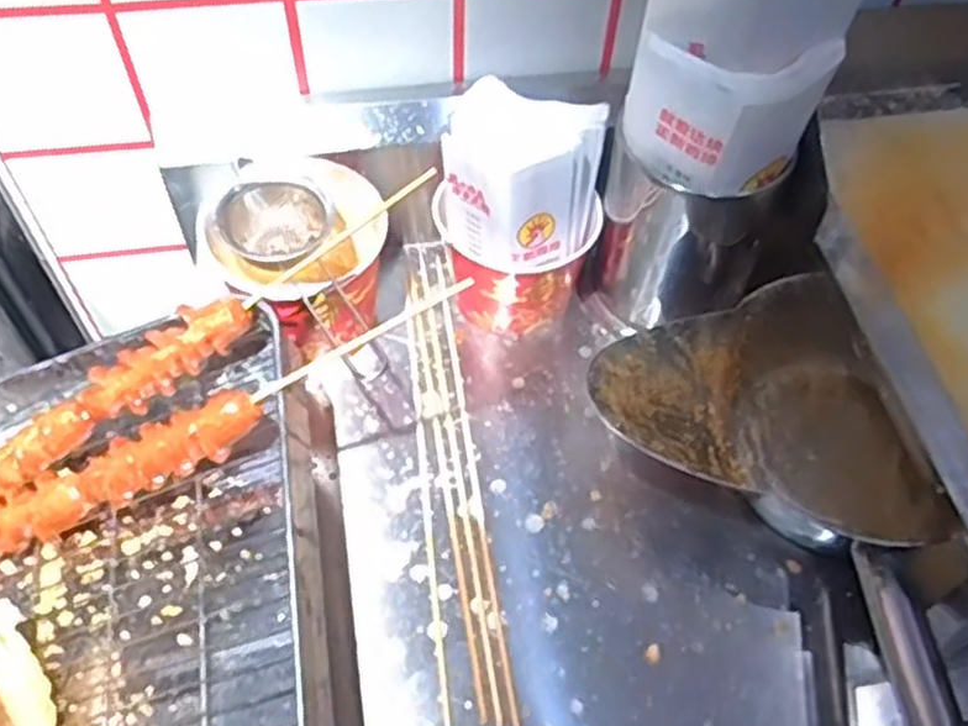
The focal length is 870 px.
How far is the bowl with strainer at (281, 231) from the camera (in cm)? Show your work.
Opposite edges: (197, 231), (387, 231)
Physical size ≈ 14.5 cm
Size in pixels = 387 - 197 = 190 px
Depth = focal length · physical size / size in pixels = 870 · 14.5 / 190 = 66.4 cm
